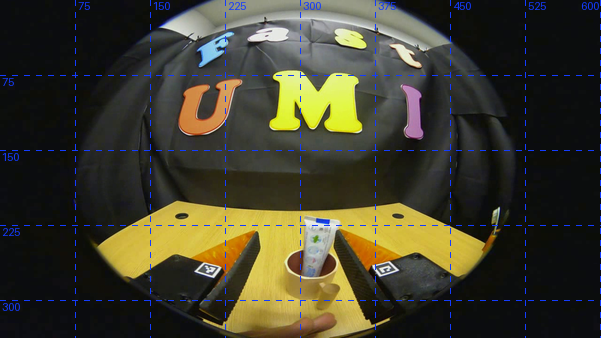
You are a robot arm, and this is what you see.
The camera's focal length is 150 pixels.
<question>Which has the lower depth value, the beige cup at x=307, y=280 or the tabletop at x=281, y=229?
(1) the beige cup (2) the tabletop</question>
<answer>1</answer>
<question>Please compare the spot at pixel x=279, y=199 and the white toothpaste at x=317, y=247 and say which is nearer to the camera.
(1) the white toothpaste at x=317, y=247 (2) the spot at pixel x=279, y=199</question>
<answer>1</answer>
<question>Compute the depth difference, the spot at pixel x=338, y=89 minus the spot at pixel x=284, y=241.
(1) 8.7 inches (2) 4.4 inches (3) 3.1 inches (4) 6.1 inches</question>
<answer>4</answer>
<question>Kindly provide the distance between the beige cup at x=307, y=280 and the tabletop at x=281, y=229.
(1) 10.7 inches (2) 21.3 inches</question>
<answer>1</answer>
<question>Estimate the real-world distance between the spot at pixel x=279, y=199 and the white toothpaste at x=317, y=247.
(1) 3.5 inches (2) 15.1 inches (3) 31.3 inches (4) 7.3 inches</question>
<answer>2</answer>
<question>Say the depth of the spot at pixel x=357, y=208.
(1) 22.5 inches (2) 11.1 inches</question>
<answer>1</answer>
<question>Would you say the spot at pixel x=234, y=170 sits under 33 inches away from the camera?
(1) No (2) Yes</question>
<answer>2</answer>
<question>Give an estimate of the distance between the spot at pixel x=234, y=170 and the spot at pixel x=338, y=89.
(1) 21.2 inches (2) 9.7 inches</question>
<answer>1</answer>
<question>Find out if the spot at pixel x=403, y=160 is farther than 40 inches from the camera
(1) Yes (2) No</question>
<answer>2</answer>
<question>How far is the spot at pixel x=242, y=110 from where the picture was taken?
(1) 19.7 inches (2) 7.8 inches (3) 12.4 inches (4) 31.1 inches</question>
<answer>1</answer>
